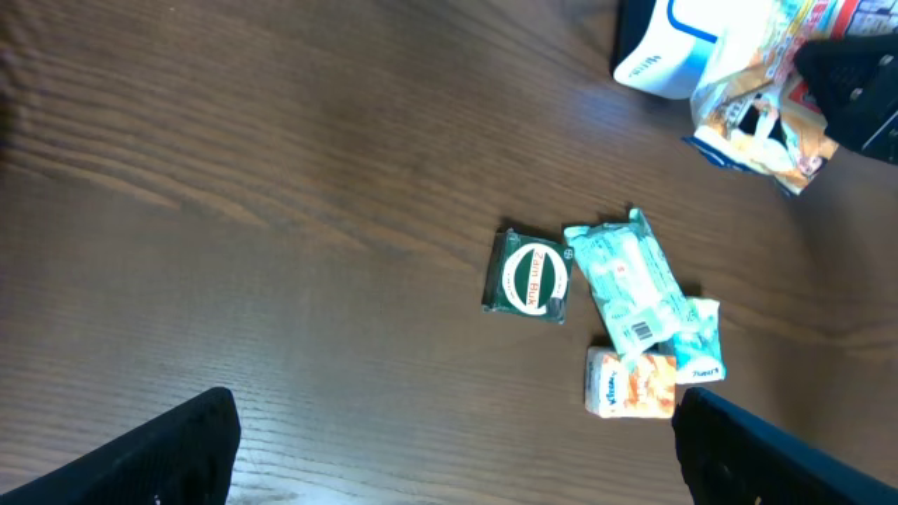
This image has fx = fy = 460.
**Nearest to the fingers out of the dark green packet at pixel (x=528, y=275) and the small blue-green packet at pixel (x=647, y=310)? Format: JSON**
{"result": "dark green packet"}

